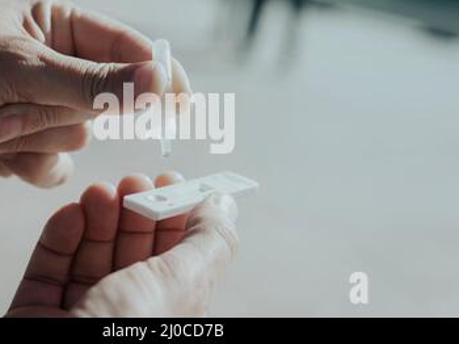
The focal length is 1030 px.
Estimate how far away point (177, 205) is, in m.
0.481
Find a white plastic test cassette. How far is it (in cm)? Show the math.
Location: (186, 194)
Endpoints: (125, 206), (255, 181)
Size in pixels = sqrt((255 - 125)^2 + (206 - 181)^2) = 132 px
Physical size: about 6.3 cm
Depth = focal length * physical size / size in pixels = 1030 * 6.3 / 132 = 49.2 cm
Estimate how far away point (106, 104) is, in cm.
48.6
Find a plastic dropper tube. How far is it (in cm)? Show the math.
Location: (167, 67)
Endpoints: (161, 40), (168, 155)
Size in pixels = sqrt((168 - 161)^2 + (155 - 40)^2) = 115 px
Physical size: about 5.9 cm
Depth = focal length * physical size / size in pixels = 1030 * 5.9 / 115 = 52.8 cm
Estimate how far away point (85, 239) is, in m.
0.502
